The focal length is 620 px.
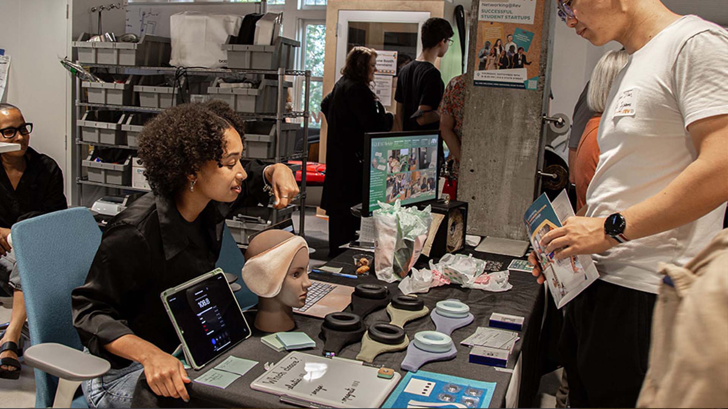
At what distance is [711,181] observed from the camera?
1.33 meters

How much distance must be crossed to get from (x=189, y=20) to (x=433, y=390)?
167 inches

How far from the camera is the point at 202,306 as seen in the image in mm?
1493

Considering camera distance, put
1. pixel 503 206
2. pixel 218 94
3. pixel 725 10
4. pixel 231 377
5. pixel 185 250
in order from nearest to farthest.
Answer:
pixel 231 377, pixel 185 250, pixel 503 206, pixel 725 10, pixel 218 94

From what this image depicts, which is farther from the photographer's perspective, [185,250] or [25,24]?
[25,24]

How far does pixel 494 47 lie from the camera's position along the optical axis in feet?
9.70

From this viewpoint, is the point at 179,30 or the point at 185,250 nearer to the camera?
the point at 185,250

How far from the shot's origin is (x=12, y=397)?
2652 millimetres

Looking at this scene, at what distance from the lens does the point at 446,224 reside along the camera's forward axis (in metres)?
2.59

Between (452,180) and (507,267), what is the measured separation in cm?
108

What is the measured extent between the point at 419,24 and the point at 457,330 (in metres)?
4.92

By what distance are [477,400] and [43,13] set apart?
16.3 feet

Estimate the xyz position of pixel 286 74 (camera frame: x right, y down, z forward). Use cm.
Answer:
(-58, -98, 470)

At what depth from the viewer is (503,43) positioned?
9.65 ft

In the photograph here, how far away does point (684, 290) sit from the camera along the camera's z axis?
0.75 meters

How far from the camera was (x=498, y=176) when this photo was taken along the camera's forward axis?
3076 mm

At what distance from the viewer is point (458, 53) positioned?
6.84 metres

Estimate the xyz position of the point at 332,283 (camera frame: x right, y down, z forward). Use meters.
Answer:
(-0.11, 0.27, 2.14)

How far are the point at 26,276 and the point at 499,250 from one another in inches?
74.5

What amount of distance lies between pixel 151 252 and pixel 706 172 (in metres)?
1.31

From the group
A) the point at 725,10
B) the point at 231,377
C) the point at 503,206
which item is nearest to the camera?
the point at 231,377

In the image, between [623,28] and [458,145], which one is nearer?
[623,28]

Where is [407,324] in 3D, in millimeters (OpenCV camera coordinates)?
(124, 343, 1783)
